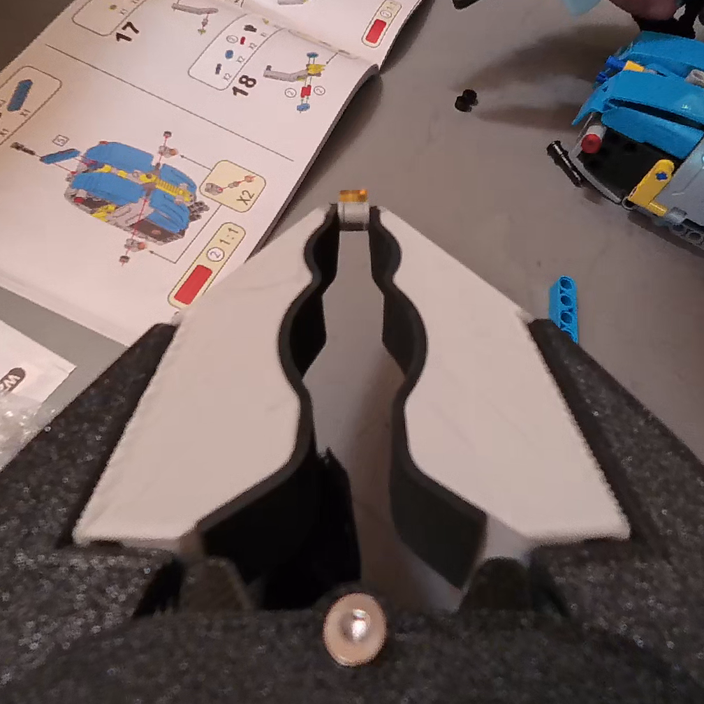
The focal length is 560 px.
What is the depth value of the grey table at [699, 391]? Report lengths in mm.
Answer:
217 millimetres.
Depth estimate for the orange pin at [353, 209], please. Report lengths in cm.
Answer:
14 centimetres.
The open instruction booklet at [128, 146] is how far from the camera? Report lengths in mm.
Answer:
212 millimetres.
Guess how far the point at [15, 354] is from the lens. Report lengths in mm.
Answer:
177 millimetres.
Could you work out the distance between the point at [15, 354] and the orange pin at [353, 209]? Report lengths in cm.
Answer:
12 centimetres.
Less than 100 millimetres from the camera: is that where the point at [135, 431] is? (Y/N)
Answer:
Y.
